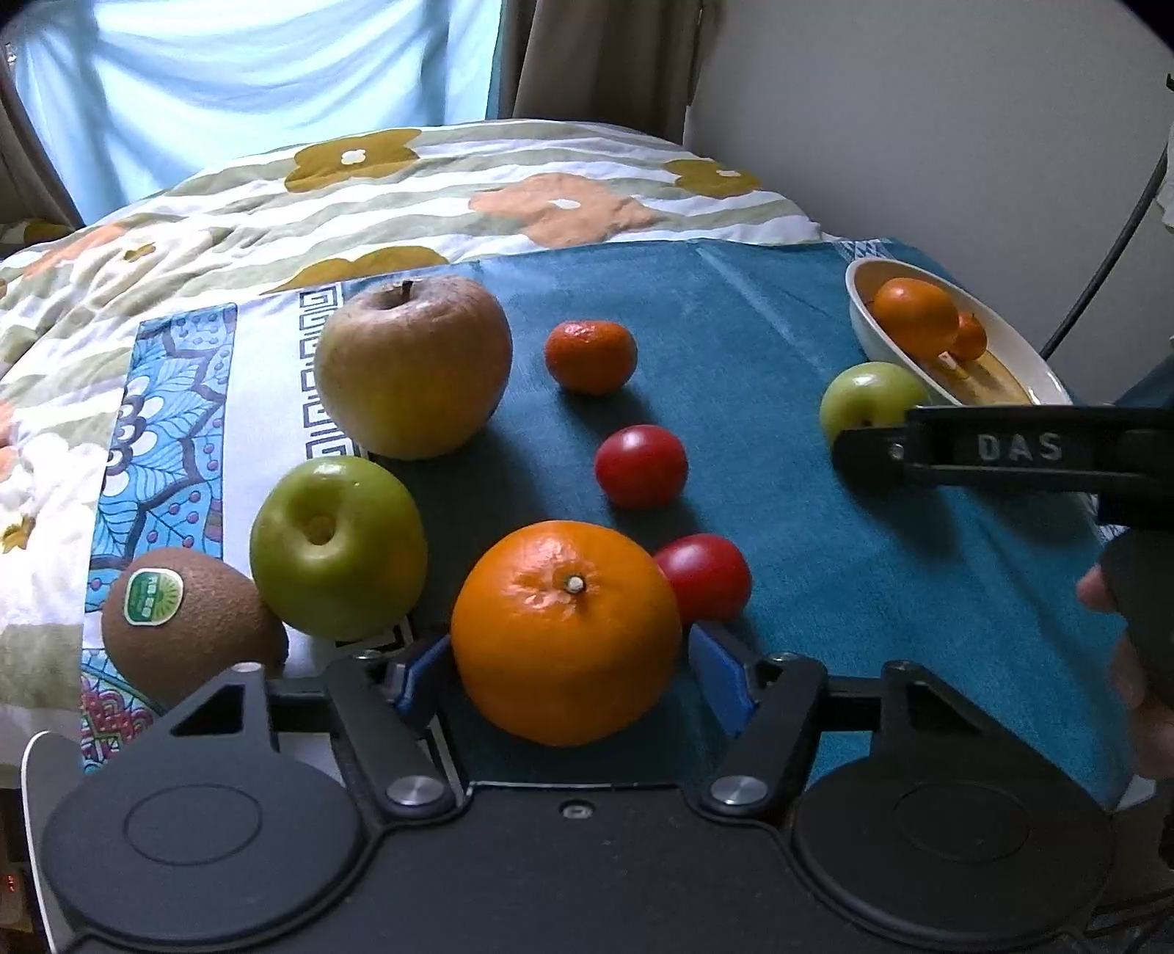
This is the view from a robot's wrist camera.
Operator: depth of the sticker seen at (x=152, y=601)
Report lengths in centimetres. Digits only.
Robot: 11.6
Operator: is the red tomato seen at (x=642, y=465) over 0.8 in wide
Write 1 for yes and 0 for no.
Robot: 1
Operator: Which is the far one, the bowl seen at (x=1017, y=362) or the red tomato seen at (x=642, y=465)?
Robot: bowl
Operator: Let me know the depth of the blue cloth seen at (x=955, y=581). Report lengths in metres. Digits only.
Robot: 0.199
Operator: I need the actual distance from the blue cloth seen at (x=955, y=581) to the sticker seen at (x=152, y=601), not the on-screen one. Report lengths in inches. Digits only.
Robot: 11.7
